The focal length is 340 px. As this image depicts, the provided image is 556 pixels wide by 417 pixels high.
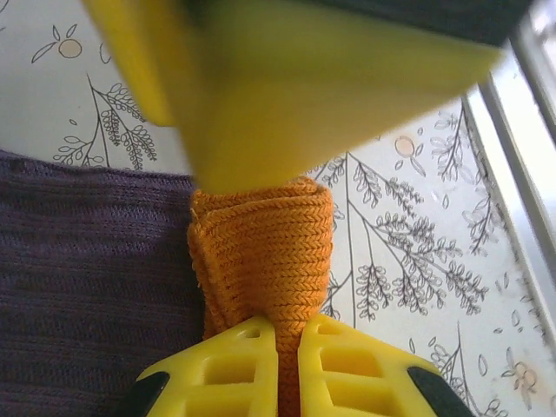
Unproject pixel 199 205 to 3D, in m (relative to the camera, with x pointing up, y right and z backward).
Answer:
(0.001, -0.022, -0.092)

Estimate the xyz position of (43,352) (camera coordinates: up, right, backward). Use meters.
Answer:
(-0.039, -0.065, -0.091)

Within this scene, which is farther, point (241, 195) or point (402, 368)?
point (241, 195)

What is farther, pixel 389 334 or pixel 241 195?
pixel 389 334

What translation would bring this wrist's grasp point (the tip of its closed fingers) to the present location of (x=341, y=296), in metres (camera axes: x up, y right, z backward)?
(0.004, 0.019, -0.023)

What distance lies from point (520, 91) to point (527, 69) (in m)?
0.017

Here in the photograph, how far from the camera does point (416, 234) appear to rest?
0.427 ft

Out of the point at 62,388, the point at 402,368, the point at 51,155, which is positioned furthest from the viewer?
the point at 51,155

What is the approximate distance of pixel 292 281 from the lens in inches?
3.32

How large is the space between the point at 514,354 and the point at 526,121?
4.24 inches

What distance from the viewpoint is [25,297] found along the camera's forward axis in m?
0.094

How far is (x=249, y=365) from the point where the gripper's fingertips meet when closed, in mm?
26

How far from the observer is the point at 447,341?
119 mm

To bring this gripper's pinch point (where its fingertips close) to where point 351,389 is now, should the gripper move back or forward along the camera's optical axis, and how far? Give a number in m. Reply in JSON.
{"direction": "back", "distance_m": 0.035}

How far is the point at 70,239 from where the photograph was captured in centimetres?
10.2

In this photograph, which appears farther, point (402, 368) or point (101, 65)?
point (101, 65)

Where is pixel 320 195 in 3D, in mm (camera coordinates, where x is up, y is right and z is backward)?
(4, 11, -92)

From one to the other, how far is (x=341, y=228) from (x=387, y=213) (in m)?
0.020

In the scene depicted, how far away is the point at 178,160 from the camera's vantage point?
121 mm

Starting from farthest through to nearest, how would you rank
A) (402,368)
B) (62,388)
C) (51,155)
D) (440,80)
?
1. (51,155)
2. (62,388)
3. (402,368)
4. (440,80)

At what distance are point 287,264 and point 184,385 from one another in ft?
0.118

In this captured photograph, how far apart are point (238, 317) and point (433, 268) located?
0.257ft

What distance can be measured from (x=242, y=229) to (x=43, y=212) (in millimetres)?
64

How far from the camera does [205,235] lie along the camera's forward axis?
0.090 m

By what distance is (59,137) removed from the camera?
0.115 meters

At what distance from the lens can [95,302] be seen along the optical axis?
3.81 inches

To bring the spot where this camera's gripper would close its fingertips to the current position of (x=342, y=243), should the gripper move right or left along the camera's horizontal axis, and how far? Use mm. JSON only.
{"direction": "right", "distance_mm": 21}
